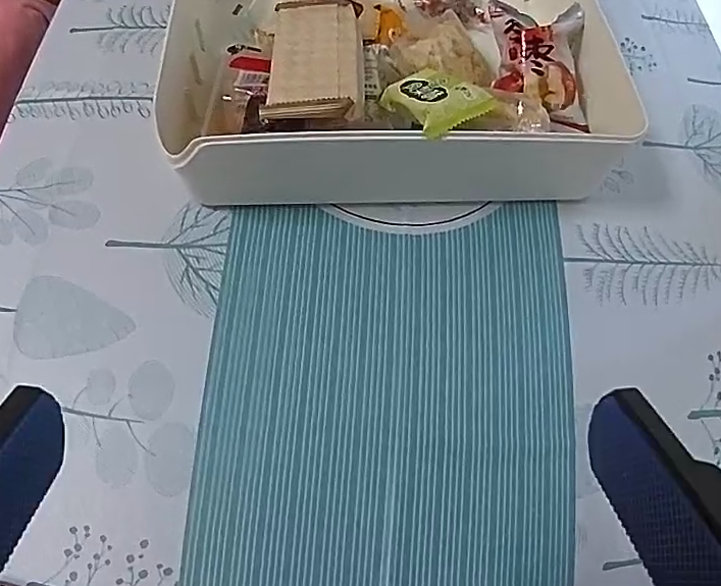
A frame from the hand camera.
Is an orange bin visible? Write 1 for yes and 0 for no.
0
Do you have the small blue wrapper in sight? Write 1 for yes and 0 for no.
0
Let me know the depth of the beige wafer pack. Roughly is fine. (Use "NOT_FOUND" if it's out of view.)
37 cm
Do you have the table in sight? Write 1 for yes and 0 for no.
1
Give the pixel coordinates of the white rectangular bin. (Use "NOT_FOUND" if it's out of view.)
<396, 168>
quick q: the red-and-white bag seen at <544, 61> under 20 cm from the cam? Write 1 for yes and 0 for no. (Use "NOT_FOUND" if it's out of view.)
0
